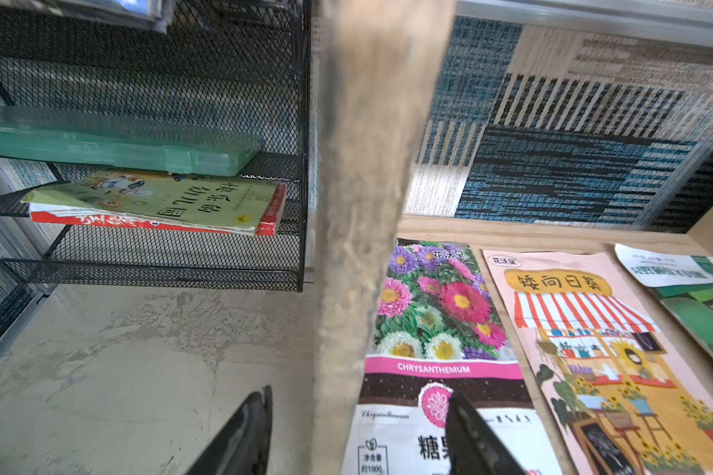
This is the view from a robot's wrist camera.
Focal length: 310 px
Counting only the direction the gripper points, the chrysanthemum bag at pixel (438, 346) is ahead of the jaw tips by 8.5 centimetres.
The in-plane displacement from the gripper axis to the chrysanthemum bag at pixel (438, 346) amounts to 5.1 centimetres to the right and 6.5 centimetres down.
